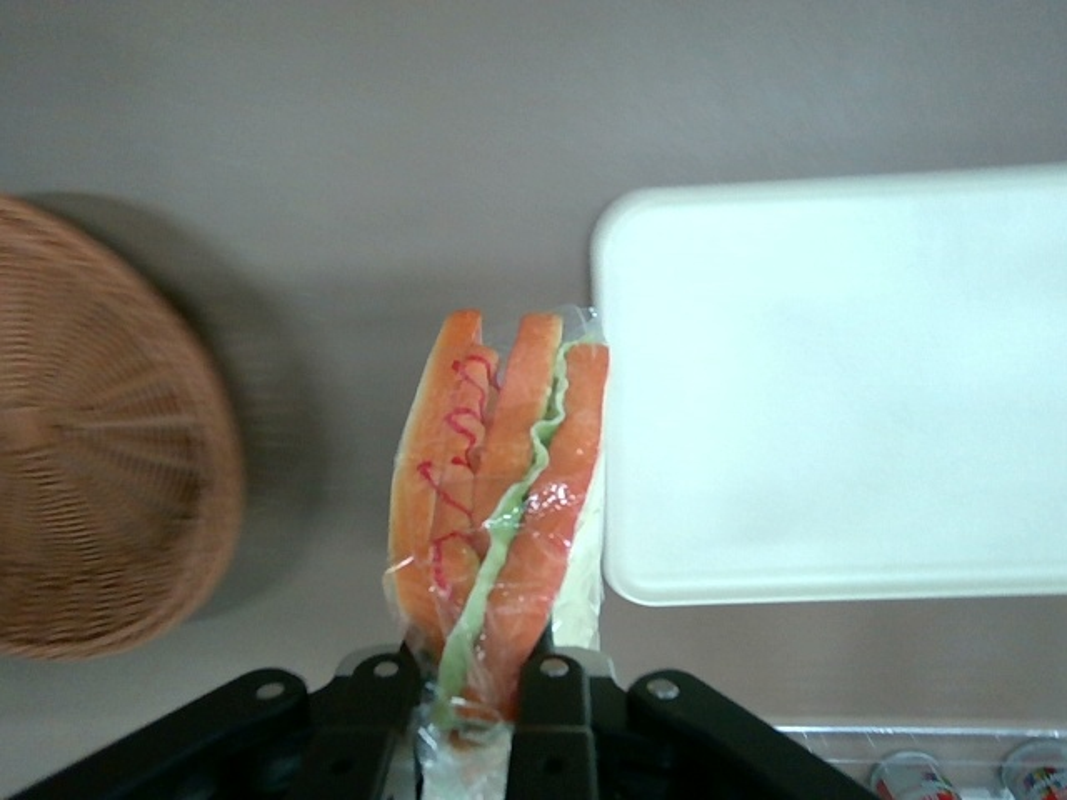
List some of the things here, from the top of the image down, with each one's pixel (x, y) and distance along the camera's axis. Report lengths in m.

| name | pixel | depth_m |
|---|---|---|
| white plastic tray | [852, 387] | 0.390 |
| brown wicker basket | [122, 477] | 0.418 |
| clear plastic container | [977, 764] | 0.457 |

